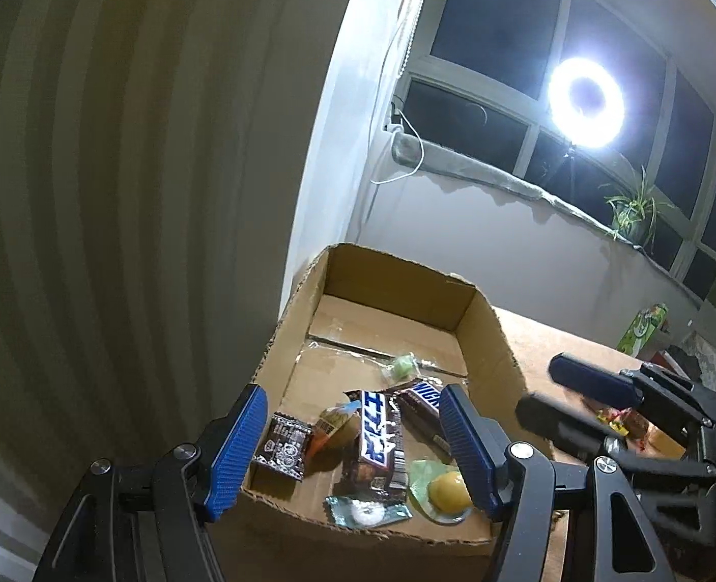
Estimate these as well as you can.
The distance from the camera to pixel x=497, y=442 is 7.7 cm.
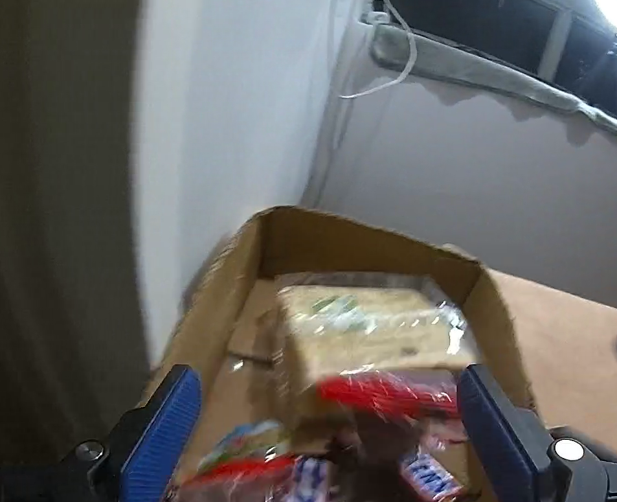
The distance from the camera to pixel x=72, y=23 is 7.6 cm.
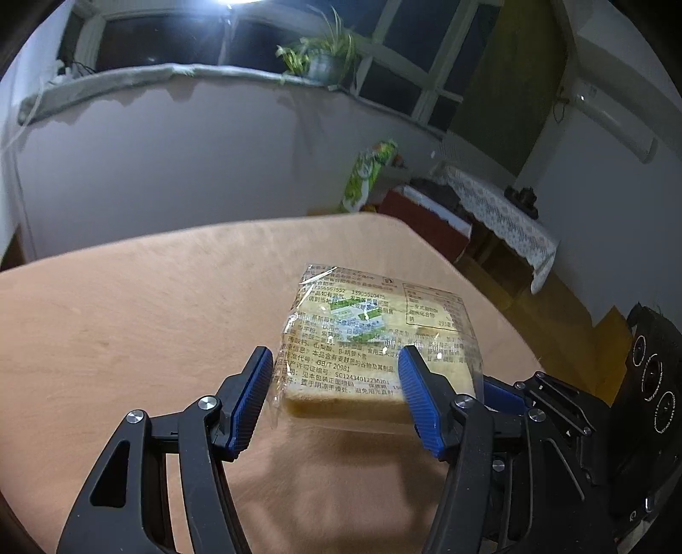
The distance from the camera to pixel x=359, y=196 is 90.9 cm.
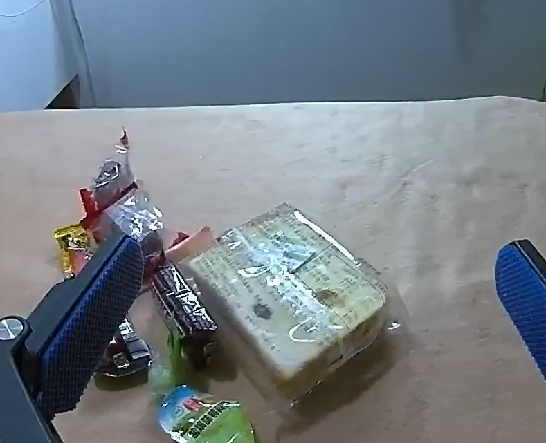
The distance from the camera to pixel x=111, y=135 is 40.2 cm.
